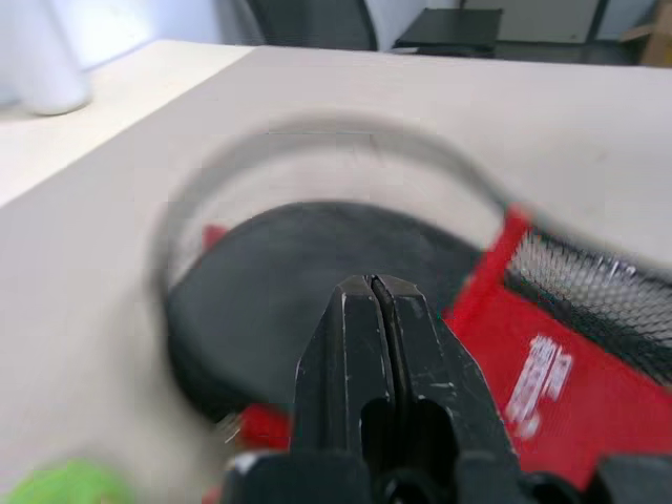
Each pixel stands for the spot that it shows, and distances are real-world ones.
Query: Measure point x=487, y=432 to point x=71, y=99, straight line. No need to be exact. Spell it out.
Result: sixty-five centimetres
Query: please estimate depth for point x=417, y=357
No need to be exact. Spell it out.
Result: six centimetres
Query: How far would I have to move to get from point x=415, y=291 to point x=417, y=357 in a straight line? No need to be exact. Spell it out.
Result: two centimetres
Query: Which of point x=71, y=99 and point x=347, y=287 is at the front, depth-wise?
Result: point x=347, y=287
